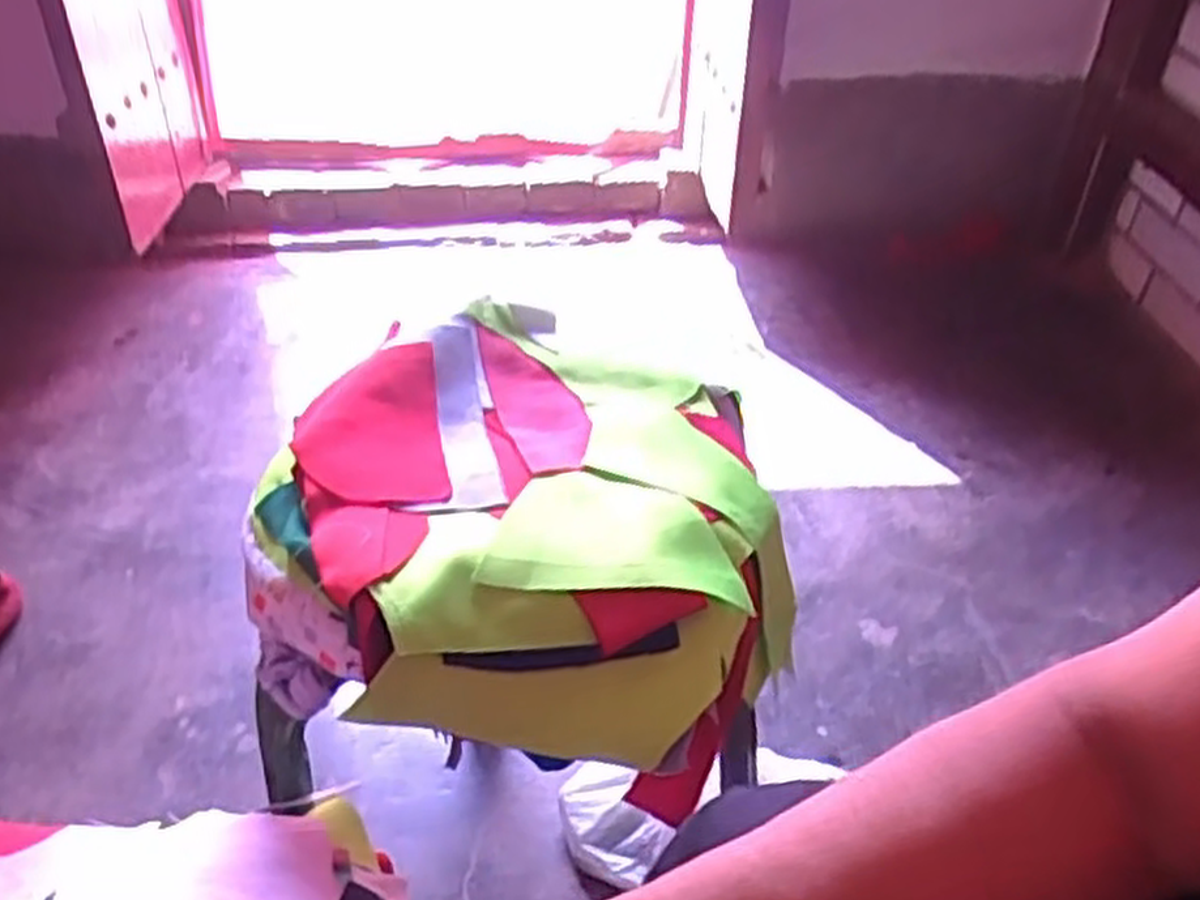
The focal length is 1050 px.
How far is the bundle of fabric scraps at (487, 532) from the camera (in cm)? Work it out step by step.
Opposite edges: (244, 574), (792, 574)
Real size ~ 31.7 cm
Size in pixels = 792 - 244 = 548 px
Depth = focal length * real size / size in pixels = 1050 * 31.7 / 548 = 60.7 cm
